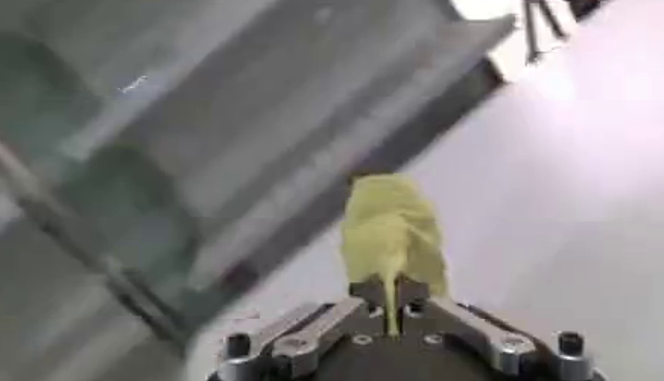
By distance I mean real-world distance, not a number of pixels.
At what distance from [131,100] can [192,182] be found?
0.446 meters

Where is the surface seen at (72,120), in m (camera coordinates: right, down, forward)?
(-0.634, -0.172, 1.249)

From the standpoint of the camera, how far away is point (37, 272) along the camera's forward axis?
140.7 cm

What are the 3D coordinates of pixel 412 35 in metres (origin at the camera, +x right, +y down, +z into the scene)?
(0.226, -0.433, 1.373)

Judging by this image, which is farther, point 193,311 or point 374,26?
point 374,26

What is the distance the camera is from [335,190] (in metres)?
1.406

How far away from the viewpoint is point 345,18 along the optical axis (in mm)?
1343

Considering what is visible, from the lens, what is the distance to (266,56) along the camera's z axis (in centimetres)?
134.3

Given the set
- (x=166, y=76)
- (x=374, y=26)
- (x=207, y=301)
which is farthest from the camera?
(x=374, y=26)

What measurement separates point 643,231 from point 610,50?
0.910 ft

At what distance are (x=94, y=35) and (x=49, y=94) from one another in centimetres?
20.1

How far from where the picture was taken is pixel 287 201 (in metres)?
1.078

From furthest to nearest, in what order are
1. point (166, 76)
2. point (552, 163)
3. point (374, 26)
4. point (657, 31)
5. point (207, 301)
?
point (374, 26) > point (207, 301) > point (166, 76) > point (657, 31) > point (552, 163)

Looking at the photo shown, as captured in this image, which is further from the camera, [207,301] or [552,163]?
[207,301]

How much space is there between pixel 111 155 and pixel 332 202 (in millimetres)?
585

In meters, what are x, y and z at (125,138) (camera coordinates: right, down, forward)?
(-0.544, -0.138, 1.347)

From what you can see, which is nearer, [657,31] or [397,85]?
[657,31]

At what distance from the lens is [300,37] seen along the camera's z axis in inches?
52.77

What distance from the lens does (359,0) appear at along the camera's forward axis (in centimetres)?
133.5

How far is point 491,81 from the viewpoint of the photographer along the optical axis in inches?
55.08

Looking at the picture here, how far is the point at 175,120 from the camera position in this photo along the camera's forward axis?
1.361 meters

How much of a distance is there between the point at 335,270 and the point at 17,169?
67.9 centimetres

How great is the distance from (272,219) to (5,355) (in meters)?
0.953
